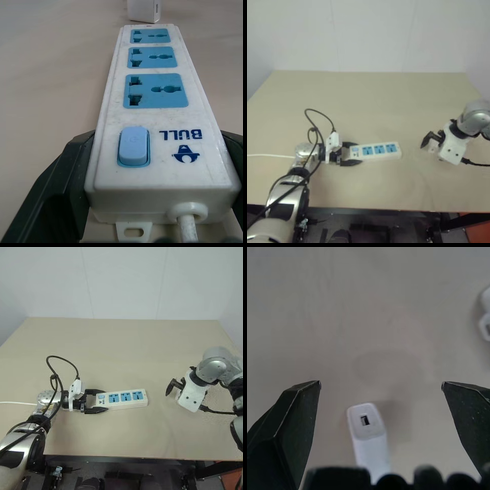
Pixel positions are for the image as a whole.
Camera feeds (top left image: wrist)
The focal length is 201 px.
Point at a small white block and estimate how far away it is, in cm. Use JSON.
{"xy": [143, 11], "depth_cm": 29.0}
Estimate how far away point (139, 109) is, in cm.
9.8
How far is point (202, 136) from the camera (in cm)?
8.3
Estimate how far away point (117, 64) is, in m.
0.138
